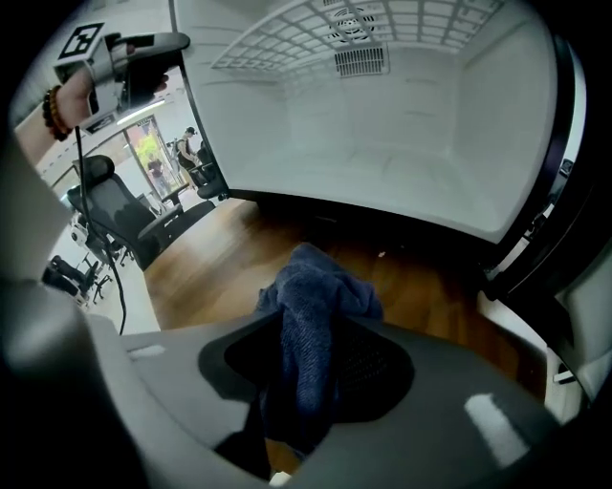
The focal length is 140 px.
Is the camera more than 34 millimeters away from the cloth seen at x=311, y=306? Yes
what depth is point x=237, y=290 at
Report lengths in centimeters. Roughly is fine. Approx. 15 centimeters
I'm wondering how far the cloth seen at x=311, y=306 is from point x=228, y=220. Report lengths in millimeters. Approx. 246 millimeters
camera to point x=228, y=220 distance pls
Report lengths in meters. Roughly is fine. Approx. 0.26 meters
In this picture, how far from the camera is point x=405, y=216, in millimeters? Approx. 123 millimeters
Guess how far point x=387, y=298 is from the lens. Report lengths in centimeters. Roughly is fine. Approx. 12 centimeters
